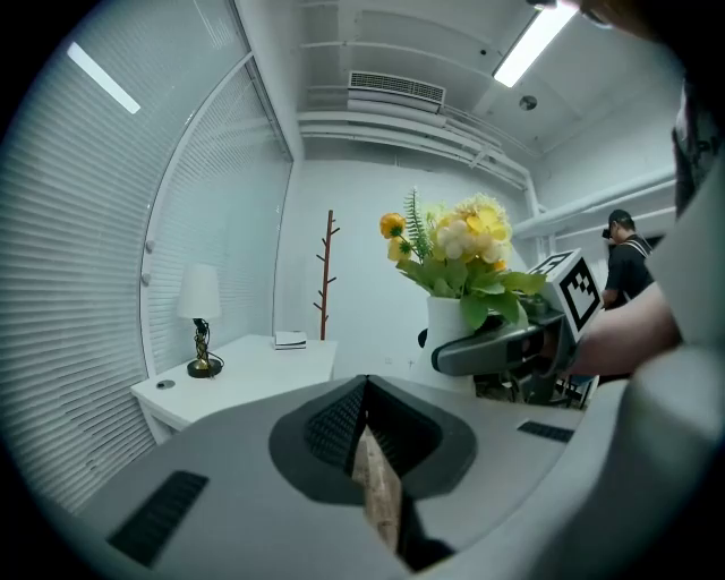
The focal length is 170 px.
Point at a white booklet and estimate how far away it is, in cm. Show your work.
Location: (286, 341)
Edge pixels: (275, 340), (305, 340)
Size in pixels = 305 - 275 = 30 px
Real size: about 15.1 cm
Distance = focal length * real size / size in pixels = 170 * 15.1 / 30 = 85.6 cm
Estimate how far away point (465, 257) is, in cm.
15.7
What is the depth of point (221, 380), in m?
0.439
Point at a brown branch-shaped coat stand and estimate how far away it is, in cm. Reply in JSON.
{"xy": [331, 232], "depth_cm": 129.5}
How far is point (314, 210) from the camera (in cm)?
167.1
